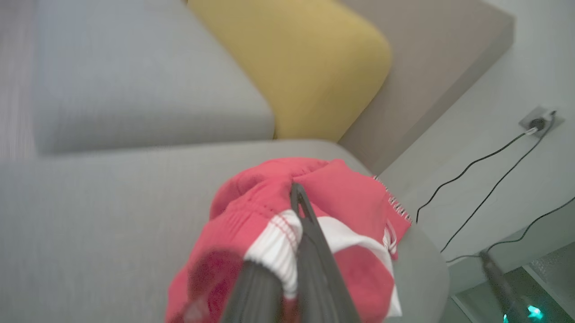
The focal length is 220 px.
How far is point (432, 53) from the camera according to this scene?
2.220ft

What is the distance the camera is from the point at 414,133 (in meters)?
0.843

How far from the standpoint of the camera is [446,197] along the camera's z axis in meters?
0.849

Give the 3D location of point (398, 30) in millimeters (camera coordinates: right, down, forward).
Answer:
(383, -490, 739)

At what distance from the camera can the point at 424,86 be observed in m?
0.710

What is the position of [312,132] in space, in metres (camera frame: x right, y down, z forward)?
(0.087, -0.137, 0.757)

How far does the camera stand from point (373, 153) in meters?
0.870

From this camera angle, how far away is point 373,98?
0.836 m

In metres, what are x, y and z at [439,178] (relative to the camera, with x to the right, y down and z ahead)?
(0.598, 0.026, 0.852)

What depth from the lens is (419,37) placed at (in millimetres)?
696

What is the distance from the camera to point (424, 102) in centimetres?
71.8

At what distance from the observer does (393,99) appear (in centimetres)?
78.4
